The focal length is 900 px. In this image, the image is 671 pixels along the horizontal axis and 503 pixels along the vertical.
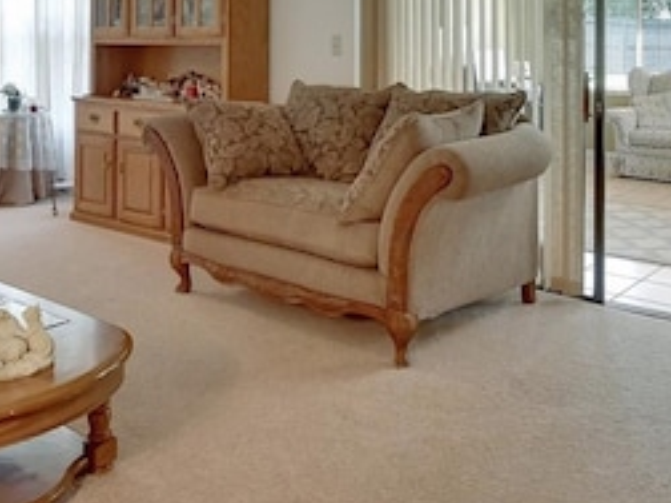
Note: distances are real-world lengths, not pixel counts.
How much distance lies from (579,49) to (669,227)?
224cm

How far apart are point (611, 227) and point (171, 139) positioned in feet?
10.1

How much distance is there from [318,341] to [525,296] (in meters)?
1.03

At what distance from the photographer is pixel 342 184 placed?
12.8 ft

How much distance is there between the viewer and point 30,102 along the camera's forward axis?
657 cm

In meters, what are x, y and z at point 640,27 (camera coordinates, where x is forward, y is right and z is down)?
(8.78, 3.08, -2.25)

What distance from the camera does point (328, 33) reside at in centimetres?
492

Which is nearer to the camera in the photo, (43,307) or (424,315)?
(43,307)

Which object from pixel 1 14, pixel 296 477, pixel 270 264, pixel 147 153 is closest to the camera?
pixel 296 477

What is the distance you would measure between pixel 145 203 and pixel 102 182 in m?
0.46

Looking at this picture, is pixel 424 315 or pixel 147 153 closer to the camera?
pixel 424 315

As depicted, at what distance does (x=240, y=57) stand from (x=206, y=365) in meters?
2.39

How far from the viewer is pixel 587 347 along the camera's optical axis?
3.48 meters

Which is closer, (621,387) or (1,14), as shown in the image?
(621,387)

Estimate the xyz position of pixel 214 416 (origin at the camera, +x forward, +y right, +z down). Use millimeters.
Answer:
(2874, -370, 502)

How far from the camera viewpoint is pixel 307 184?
3855mm

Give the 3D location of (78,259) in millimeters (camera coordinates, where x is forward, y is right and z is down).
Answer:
(4839, -1346, 30)

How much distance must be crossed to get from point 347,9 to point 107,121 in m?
1.75

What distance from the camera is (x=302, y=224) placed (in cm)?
359

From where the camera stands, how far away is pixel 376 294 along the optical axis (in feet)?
11.0

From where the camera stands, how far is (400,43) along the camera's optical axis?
184 inches

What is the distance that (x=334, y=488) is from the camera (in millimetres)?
2431

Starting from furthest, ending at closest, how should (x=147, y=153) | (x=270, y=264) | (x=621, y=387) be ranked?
(x=147, y=153) → (x=270, y=264) → (x=621, y=387)
